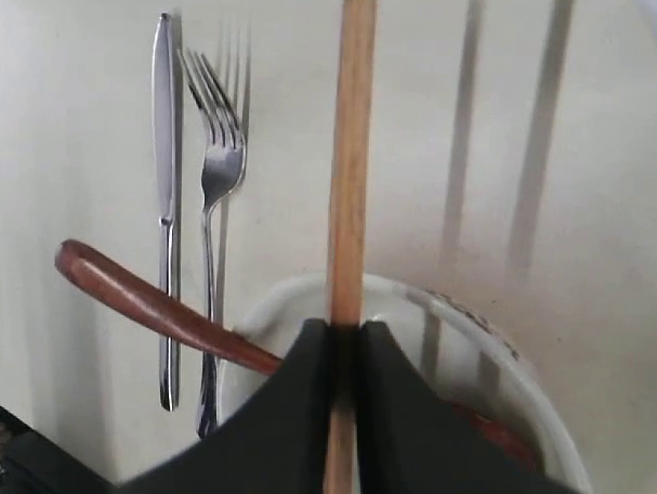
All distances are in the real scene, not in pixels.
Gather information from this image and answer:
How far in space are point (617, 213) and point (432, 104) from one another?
6.9 centimetres

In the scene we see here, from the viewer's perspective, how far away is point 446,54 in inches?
7.05

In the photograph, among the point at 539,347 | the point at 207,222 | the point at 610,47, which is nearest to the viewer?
the point at 610,47

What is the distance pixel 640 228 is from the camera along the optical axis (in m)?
0.157

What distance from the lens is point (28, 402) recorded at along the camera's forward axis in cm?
42.4

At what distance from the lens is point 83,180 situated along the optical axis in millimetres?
319

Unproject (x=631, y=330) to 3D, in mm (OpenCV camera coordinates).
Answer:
(92, 25, 165)

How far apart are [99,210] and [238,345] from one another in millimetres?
179

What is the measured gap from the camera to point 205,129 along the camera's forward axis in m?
0.251

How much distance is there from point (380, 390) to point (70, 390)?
35.9cm

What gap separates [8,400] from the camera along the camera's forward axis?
445mm

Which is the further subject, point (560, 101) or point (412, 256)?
point (412, 256)

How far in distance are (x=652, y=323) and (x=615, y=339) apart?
0.038ft

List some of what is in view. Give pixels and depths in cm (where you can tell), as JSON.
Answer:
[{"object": "bowl", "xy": [461, 319], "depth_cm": 18.0}, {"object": "held chopstick", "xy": [351, 150]}]

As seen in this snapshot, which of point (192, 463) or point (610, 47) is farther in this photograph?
point (610, 47)

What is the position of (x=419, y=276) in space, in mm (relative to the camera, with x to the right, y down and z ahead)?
(34, 11, 202)

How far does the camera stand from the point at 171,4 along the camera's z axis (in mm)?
248

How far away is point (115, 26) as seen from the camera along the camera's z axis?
0.900 feet
